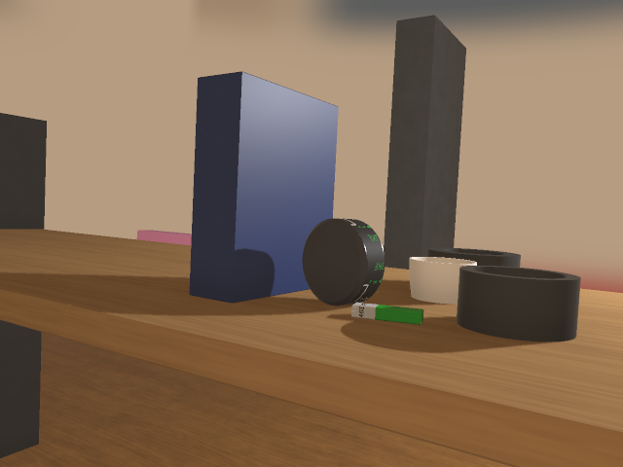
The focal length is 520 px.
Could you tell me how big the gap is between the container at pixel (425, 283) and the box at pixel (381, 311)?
about 10.2 centimeters
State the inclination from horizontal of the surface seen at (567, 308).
about 90 deg
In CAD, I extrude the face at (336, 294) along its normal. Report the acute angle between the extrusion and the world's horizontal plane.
about 0 deg
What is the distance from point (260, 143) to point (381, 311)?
about 20.0 centimeters
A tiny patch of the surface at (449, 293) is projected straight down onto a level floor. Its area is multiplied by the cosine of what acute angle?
about 81 deg
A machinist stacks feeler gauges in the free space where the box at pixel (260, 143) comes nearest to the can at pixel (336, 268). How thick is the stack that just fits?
about 2.7 centimeters
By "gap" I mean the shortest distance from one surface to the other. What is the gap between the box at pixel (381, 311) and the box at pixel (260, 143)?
about 10.6 centimeters
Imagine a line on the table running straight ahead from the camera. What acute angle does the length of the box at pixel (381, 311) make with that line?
about 72 deg
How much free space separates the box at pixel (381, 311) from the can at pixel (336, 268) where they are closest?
about 1.4 centimeters
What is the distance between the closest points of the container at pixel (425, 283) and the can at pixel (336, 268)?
about 7.4 centimeters
